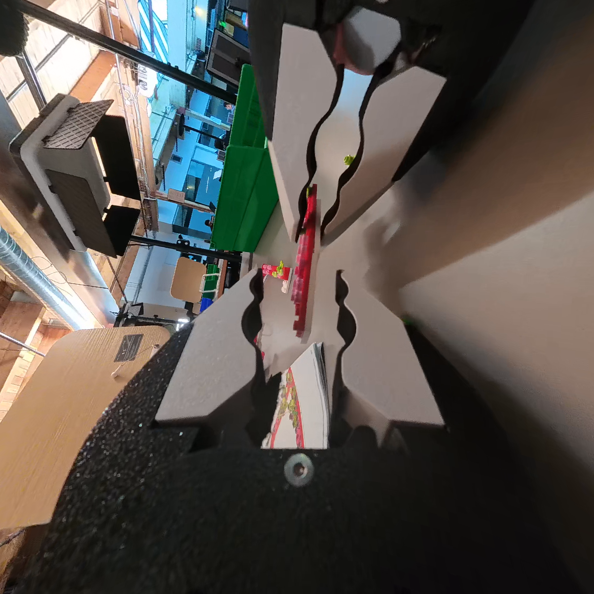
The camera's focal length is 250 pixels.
Question: Is the spot at pixel (x=11, y=193) farther from the camera than the spot at pixel (x=64, y=244), or is it the other way around?
Answer: That's the spot at pixel (x=64, y=244).

Question: Is the spot at pixel (x=231, y=294) in front of the spot at pixel (x=403, y=201), as seen from the camera? True or false?
Answer: true

Question: Depth check: which is nearer the camera, the spot at pixel (x=124, y=174) or the spot at pixel (x=356, y=374)?
Answer: The spot at pixel (x=356, y=374) sits closer.

